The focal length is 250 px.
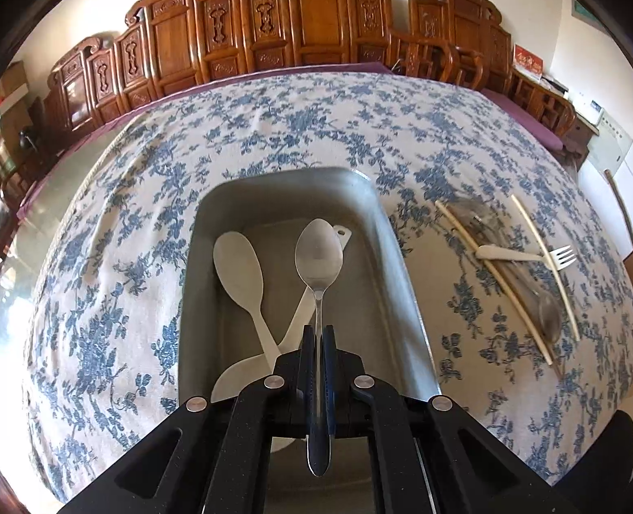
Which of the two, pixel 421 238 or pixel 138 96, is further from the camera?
pixel 138 96

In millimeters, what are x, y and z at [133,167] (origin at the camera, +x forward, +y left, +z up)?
(293, 282, 143)

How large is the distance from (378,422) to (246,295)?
0.126 metres

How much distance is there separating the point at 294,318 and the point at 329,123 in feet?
0.946

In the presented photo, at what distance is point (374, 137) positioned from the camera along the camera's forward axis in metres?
0.298

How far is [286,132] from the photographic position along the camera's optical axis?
307 mm

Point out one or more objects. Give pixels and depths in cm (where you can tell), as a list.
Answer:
- grey metal tray (396, 255): 13.4 cm
- metal spoon (319, 254)

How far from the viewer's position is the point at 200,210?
156 mm

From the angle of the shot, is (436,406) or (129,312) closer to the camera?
(436,406)

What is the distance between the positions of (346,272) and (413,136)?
0.799 feet

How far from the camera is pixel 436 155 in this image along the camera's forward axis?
279mm

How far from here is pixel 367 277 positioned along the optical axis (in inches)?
7.24

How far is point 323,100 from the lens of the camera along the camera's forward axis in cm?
37.7

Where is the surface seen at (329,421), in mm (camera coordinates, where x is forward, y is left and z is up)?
(66, -4, -52)

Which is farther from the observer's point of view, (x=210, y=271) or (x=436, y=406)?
(x=210, y=271)

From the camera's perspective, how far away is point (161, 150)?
0.316m

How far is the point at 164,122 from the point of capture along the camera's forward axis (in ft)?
1.277

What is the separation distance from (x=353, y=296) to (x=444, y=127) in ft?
1.125
